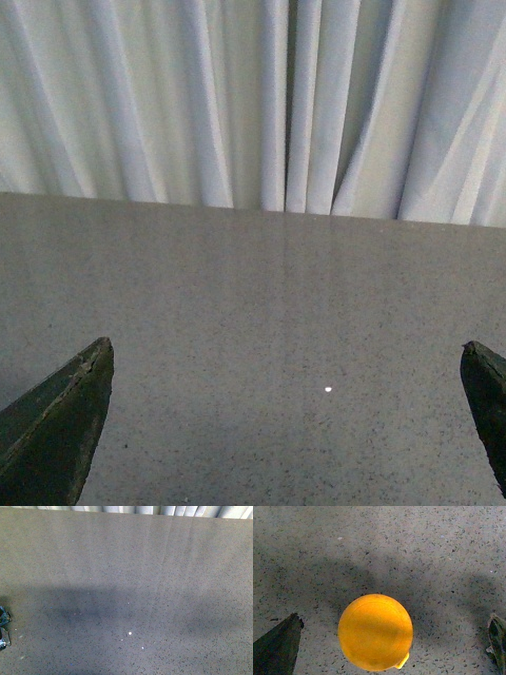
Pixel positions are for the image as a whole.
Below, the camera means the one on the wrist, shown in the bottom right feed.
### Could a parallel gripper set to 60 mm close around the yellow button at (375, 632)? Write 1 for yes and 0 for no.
1

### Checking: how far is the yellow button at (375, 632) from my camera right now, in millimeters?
approx. 109 mm

